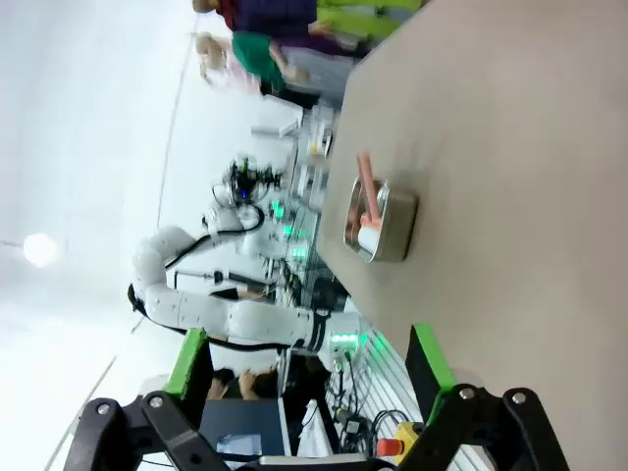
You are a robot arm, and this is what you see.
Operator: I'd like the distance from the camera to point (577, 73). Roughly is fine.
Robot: 23 centimetres.
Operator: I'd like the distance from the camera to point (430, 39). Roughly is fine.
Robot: 53 centimetres.
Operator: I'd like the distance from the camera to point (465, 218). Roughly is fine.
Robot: 40 centimetres.
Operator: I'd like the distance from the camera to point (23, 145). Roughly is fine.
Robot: 358 centimetres.
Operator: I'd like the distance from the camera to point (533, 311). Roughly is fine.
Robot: 27 centimetres.
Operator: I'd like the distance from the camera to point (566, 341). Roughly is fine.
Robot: 22 centimetres.
